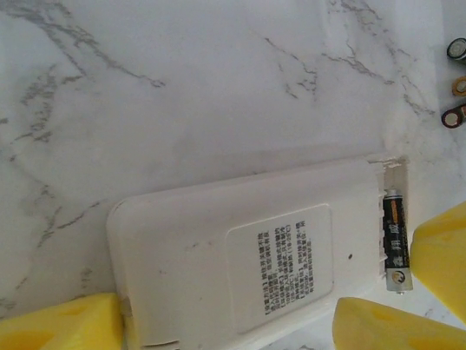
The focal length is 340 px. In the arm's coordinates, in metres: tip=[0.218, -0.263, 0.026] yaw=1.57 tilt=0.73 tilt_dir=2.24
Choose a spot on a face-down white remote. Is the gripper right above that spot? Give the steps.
Face-down white remote: pixel (210, 261)
Where the gripper would land: (229, 313)
Gap right in the image: about -0.006 m
Gap up in the image: about 0.016 m
Image right, in the arm's axes = (cos(yaw), sin(yaw)) = (cos(1.57), sin(1.57)) = (0.001, 1.000)
Image up, in the arm's axes = (-sin(yaw), cos(yaw)) = (-1.000, 0.001)
Move = gap right * image right + gap up * image up = -0.006 * (0.001, 1.000) + 0.016 * (-1.000, 0.001) = (-0.016, -0.006) m
New position = tip + move = (0.218, -0.263) + (-0.016, -0.006) = (0.202, -0.269) m
Distance to move = sqrt((-0.016)^2 + (-0.006)^2) = 0.017 m
Lined up (within 0.02 m)? 0.017 < 0.02, so yes
